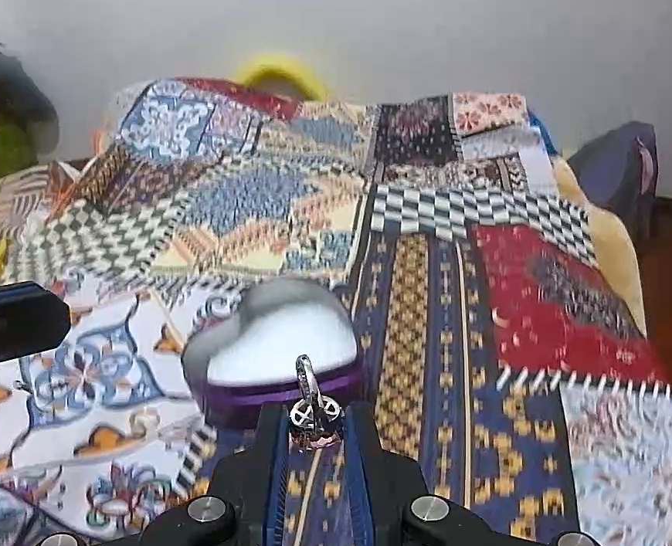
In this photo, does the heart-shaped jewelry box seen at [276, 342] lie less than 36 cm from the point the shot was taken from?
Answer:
Yep.
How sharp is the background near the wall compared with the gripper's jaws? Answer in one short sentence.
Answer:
The background near the wall is blurrier than the gripper's jaws.
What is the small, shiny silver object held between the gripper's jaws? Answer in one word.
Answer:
Ring
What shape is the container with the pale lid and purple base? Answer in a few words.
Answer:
Heart-shaped
